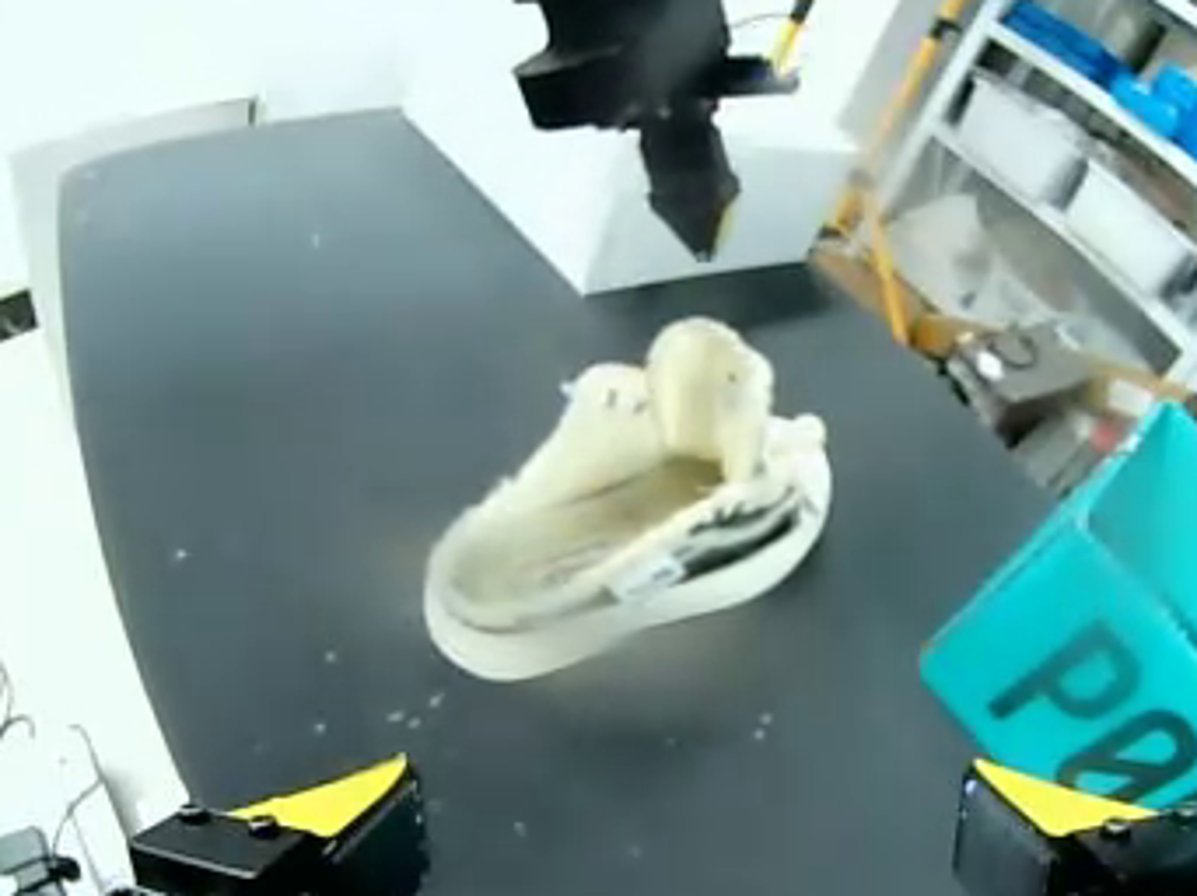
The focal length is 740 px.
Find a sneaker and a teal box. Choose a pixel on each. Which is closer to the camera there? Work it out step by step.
Sneaker: at (677, 547), depth ≈ 35.6 cm
Teal box: at (1160, 617), depth ≈ 31.7 cm
Compare the depths: 31.7 < 35.6
Closer to the camera: teal box
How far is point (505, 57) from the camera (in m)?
0.534
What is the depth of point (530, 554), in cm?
36.3
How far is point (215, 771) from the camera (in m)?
0.262
